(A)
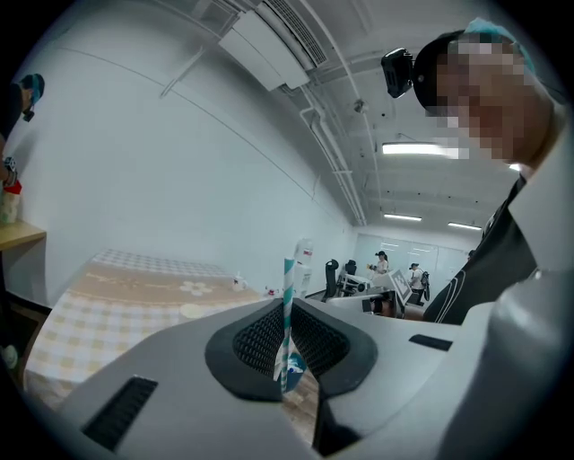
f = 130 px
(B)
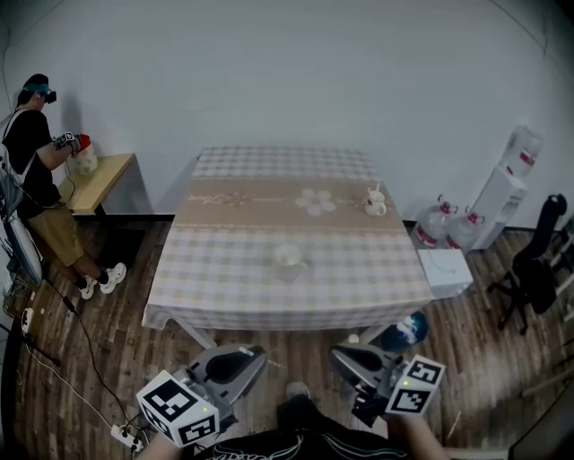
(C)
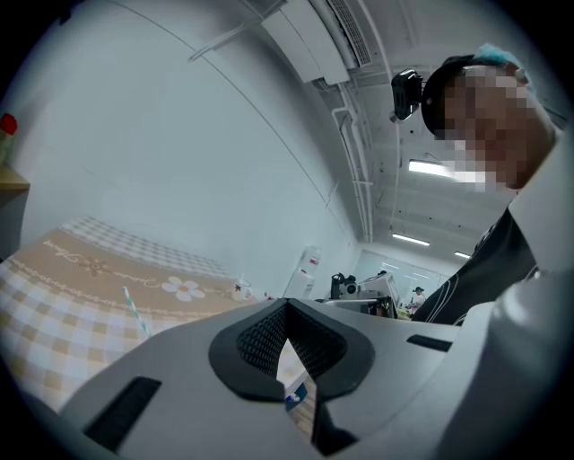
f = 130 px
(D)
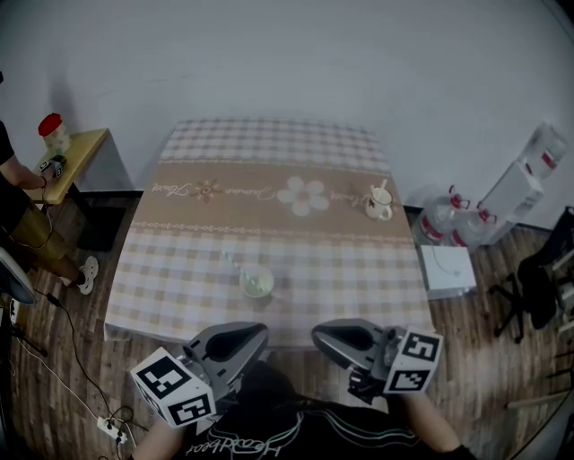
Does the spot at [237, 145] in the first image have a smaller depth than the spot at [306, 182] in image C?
yes
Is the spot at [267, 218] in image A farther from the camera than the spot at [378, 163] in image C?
no
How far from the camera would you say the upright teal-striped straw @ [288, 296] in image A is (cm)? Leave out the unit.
10
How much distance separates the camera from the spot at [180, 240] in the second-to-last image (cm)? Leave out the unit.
80
